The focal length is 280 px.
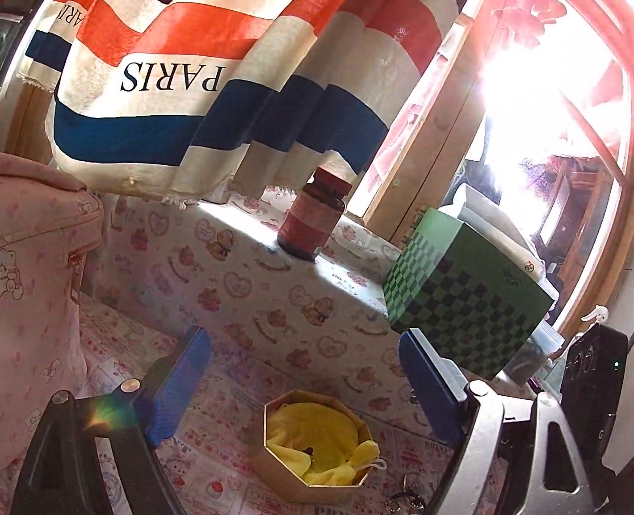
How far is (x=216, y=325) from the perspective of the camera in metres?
0.33

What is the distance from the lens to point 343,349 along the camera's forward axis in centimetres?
31.3

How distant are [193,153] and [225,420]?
25.2 cm

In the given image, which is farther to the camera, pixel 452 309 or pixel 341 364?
pixel 341 364

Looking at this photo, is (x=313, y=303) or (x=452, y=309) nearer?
(x=452, y=309)

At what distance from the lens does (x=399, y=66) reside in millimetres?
213

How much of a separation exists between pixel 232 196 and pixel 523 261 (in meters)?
0.41

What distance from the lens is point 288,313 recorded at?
31.2cm

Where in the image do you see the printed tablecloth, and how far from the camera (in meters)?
(233, 484), 0.163 meters

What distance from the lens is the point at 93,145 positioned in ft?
0.74

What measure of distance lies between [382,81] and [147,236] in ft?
1.09

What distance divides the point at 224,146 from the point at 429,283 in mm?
229

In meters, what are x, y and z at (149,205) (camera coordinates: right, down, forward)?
(-0.213, -0.066, 0.298)

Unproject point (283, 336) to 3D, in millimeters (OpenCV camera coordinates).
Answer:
(-40, 95, 320)

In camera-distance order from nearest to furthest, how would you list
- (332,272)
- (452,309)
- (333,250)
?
1. (452,309)
2. (332,272)
3. (333,250)

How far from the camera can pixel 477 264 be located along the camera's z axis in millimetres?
242

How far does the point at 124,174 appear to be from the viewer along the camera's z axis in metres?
0.27

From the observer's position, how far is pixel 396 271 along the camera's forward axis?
361mm
